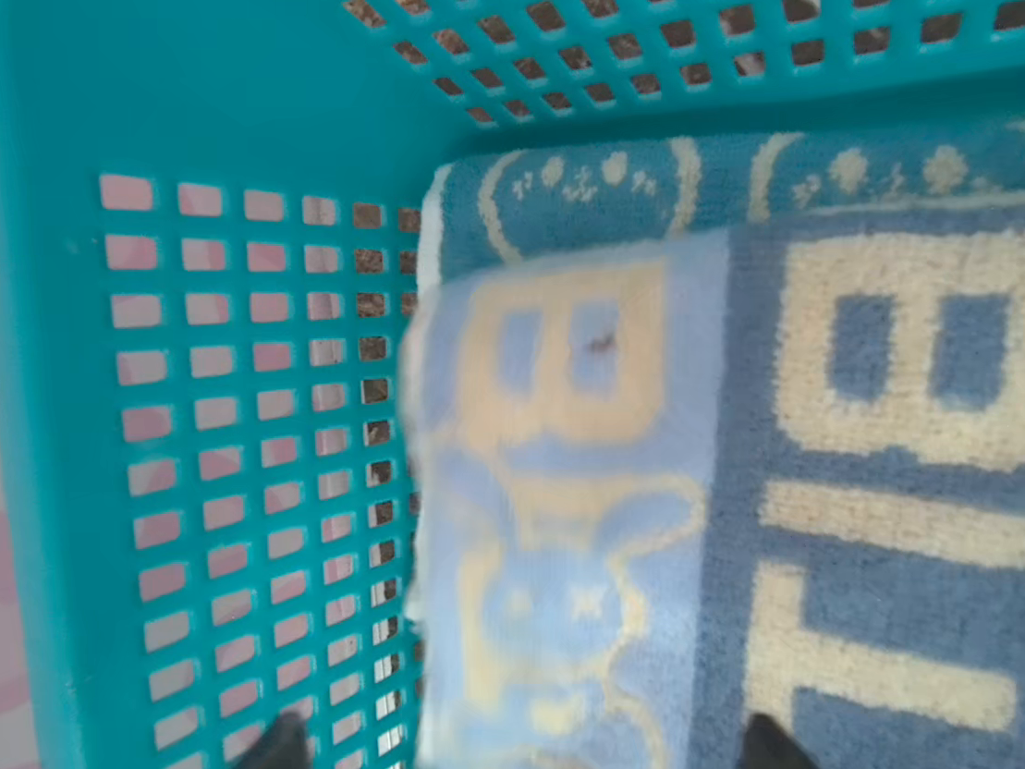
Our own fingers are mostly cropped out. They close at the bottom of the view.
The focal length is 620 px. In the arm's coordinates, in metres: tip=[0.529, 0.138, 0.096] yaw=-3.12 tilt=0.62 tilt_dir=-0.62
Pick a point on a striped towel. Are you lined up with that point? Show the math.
Striped towel: pixel (951, 467)
Going straight down, the gripper lands at: (612, 636)
Gap right in the image ≈ 0.056 m
Gap up in the image ≈ 0.039 m
Image right, in the arm's axes = (cos(yaw), sin(yaw)) = (cos(-3.12), sin(-3.12)) = (-1.000, -0.022)
Image up, in the arm's axes = (-sin(yaw), cos(yaw)) = (0.022, -1.000)
Move = gap right · image right + gap up · image up = 0.056 · (-1.000, -0.022) + 0.039 · (0.022, -1.000) = (-0.055, -0.040) m
New position = tip + move = (0.529, 0.138) + (-0.055, -0.040) = (0.474, 0.098) m
Distance to move = √((-0.055)² + (-0.040)²) = 0.068 m
Lined up (within 0.02 m)? 0.068 ≥ 0.02, so no
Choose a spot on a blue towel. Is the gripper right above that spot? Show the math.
Blue towel: pixel (614, 176)
Going straight down, the gripper lands at: (612, 636)
Gap right in the image ≈ -0.006 m
Gap up in the image ≈ 0.090 m
Image right, in the arm's axes = (cos(yaw), sin(yaw)) = (cos(-3.12), sin(-3.12)) = (-1.000, -0.022)
Image up, in the arm's axes = (-sin(yaw), cos(yaw)) = (0.022, -1.000)
Move = gap right · image right + gap up · image up = -0.006 · (-1.000, -0.022) + 0.090 · (0.022, -1.000) = (0.008, -0.090) m
New position = tip + move = (0.529, 0.138) + (0.008, -0.090) = (0.537, 0.048) m
Distance to move = √(0.008² + (-0.090)²) = 0.090 m
Lined up (within 0.02 m)? 0.090 ≥ 0.02, so no
